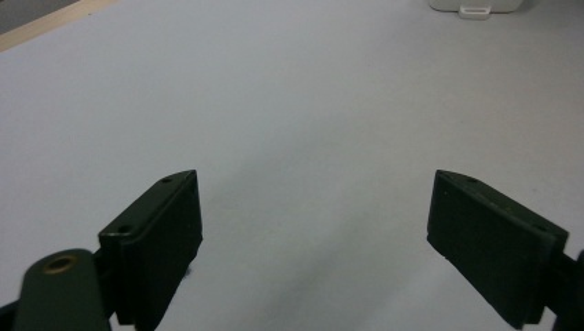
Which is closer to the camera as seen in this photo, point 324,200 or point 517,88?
point 324,200

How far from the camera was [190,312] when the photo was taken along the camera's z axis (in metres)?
0.152

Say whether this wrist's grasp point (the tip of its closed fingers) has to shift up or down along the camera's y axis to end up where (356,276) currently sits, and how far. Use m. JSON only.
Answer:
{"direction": "down", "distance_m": 0.049}

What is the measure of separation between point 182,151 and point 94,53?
0.570 ft

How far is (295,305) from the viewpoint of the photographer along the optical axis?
0.487ft

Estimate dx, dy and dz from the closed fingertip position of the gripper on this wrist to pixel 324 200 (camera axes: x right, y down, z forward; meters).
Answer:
(0.009, 0.013, 0.064)

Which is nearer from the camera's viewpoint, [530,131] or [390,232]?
[390,232]

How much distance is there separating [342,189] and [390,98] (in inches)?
3.26

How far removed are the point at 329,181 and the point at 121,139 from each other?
0.159 meters

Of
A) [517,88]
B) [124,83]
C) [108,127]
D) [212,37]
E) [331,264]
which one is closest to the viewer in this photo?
[331,264]

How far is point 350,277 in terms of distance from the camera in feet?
0.500

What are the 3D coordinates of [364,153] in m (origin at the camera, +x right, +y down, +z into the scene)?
(0.046, -0.008, 0.193)

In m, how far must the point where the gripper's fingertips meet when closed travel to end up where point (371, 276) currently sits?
0.069

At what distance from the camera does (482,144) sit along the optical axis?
186mm

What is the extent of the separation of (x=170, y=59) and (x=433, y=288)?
270 millimetres

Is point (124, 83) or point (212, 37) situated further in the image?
point (212, 37)

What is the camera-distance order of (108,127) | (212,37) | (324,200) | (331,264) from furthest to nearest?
(212,37), (108,127), (324,200), (331,264)

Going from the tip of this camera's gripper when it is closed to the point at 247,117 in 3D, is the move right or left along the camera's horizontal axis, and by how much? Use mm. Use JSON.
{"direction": "left", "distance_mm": 43}

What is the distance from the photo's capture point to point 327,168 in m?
0.190

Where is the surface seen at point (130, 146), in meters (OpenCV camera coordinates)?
(-0.119, -0.014, 0.219)

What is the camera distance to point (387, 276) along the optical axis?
151mm

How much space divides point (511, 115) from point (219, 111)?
0.666 feet

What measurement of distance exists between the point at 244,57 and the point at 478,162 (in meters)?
0.198

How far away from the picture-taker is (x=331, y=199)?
0.584 feet

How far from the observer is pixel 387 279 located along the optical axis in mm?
150

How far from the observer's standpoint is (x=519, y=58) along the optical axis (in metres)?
0.221

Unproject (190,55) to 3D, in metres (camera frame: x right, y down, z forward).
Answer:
(-0.092, -0.100, 0.272)
